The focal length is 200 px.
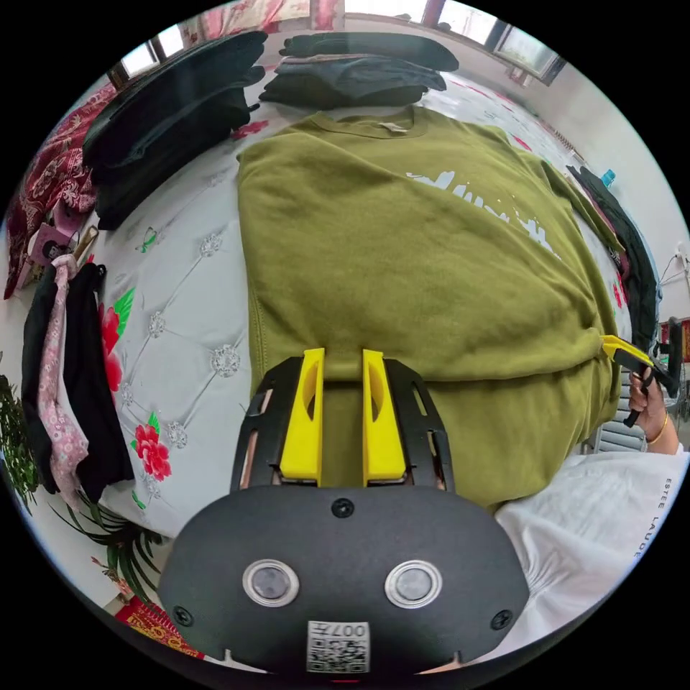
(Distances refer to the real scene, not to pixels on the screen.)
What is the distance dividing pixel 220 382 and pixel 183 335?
77mm

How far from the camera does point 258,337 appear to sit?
6.74 inches

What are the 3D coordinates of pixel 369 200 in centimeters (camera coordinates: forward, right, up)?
(18.9, 2.3, 16.8)

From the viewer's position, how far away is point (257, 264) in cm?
17.0

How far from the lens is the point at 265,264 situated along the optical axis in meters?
0.170

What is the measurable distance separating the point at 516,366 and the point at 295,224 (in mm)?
267

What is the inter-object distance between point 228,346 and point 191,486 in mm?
189

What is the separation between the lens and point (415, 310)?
17.8 cm

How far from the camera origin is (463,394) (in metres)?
0.181

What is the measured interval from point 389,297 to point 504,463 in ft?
0.726

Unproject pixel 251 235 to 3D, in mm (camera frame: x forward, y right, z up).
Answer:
(167, -96, 114)

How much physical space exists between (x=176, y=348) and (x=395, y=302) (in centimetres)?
25.1

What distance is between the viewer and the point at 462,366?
0.556ft

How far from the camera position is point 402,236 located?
0.620 feet

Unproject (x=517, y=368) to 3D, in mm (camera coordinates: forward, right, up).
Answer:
(164, 173, -18)

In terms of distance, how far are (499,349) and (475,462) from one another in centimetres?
12.0

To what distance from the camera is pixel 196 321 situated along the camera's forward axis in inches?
7.53

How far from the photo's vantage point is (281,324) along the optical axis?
0.569ft
